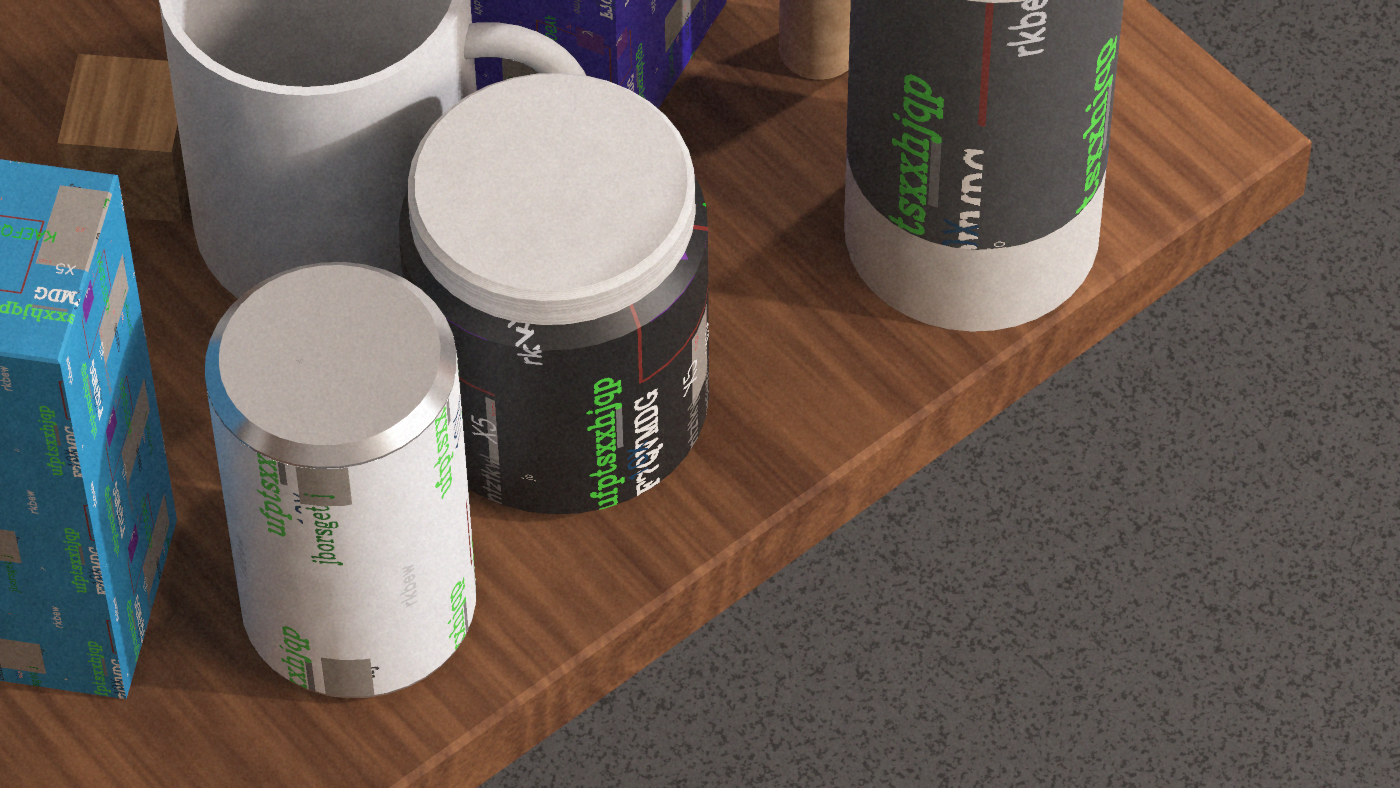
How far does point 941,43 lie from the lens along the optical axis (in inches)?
51.45

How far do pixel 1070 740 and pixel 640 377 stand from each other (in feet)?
2.476

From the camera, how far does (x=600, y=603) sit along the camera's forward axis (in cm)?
135.7

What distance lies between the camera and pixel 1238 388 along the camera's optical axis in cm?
214.9

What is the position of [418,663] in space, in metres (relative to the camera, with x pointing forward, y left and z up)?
(1.331, 0.078, -0.074)

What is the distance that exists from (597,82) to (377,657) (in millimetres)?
170

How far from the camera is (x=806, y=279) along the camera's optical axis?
1.422m

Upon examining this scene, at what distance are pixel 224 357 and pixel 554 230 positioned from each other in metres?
0.101

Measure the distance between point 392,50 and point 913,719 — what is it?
68.5 centimetres

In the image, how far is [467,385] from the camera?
1329 millimetres

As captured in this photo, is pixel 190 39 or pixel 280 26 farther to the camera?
pixel 280 26

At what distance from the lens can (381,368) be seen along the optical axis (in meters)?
1.255

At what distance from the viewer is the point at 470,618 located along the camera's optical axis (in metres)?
1.346

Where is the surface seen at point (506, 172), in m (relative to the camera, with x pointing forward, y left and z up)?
(1.312, 0.053, 0.060)

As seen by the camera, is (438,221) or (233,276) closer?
(438,221)

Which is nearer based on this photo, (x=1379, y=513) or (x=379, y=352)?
(x=379, y=352)

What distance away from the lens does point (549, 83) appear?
1330mm

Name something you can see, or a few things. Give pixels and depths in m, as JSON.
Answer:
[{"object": "cube", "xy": [127, 132], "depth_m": 1.413}, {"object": "mug", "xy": [318, 142], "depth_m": 1.342}]
